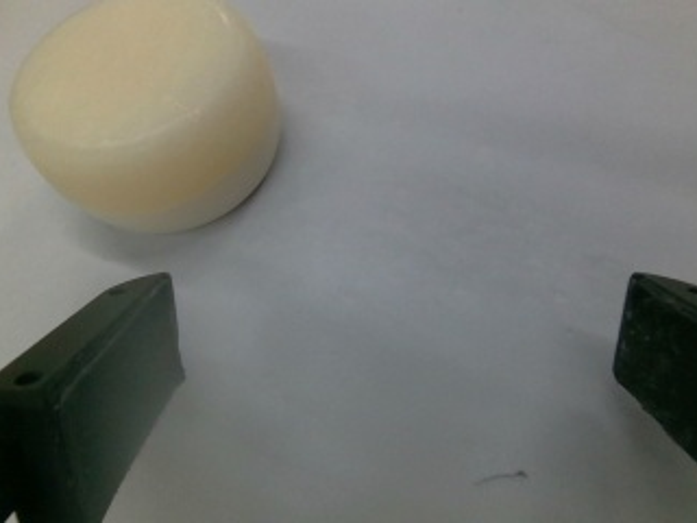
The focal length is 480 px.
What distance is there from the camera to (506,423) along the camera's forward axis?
4.13 inches

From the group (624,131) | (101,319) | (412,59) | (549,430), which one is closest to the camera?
(101,319)

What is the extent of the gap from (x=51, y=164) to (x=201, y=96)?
3.8 centimetres

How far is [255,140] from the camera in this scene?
0.124 m

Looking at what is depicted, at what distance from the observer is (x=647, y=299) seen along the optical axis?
0.079 meters

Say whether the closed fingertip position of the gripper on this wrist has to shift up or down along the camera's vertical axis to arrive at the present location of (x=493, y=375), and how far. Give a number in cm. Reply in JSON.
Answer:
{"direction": "down", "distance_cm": 2.0}

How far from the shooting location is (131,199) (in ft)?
0.368

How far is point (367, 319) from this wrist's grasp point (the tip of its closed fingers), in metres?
0.012

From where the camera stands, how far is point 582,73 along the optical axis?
0.144 metres

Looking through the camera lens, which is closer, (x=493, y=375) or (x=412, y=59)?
(x=493, y=375)

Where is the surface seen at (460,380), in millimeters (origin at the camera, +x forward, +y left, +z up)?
(110, -26, -28)

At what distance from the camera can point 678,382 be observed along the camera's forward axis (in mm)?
74

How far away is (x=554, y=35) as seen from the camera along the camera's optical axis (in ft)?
0.498

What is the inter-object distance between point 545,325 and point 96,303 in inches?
3.76

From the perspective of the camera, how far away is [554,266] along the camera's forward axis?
0.390 ft

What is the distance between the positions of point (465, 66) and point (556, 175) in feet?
0.159

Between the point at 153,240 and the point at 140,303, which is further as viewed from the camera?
the point at 153,240

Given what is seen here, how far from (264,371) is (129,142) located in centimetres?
6.2

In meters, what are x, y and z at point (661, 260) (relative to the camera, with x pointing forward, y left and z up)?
(0.116, -0.077, 0.000)

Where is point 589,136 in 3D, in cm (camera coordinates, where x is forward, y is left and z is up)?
(13.4, -6.9, 3.6)

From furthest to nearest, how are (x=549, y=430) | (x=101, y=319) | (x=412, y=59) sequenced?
(x=412, y=59)
(x=549, y=430)
(x=101, y=319)

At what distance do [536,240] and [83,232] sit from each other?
130 mm

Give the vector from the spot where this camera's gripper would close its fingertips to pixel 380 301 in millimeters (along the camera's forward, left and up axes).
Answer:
(8, 2, -4)

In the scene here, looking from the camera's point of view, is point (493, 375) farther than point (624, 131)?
No

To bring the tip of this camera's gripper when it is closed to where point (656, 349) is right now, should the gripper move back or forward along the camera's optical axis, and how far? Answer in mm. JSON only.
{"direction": "back", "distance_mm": 34}

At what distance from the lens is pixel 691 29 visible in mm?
146

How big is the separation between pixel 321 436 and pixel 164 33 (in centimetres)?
10.7
